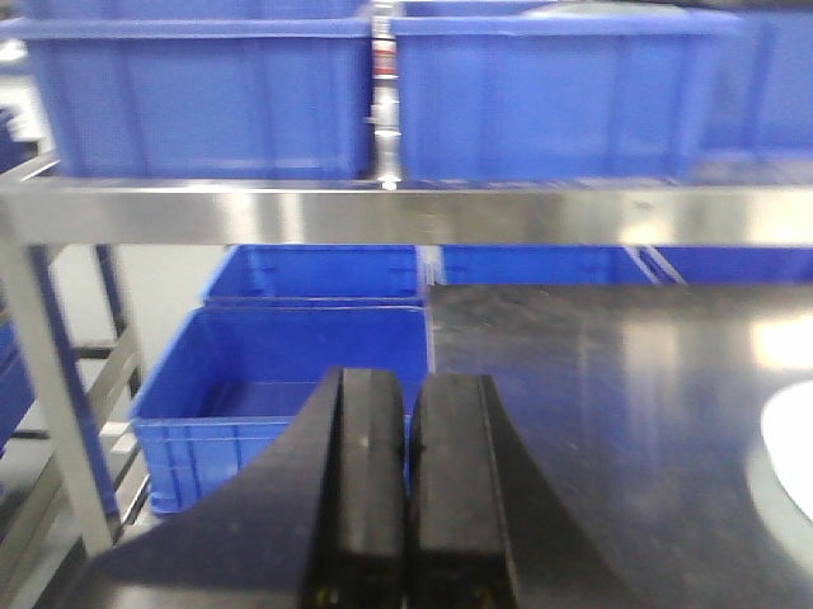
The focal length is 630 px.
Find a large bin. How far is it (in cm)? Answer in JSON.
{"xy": [515, 95], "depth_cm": 64.7}
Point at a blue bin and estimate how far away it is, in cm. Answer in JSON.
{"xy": [147, 98], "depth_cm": 63.0}
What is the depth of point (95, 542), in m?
0.822
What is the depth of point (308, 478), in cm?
8.0
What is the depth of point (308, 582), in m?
0.061
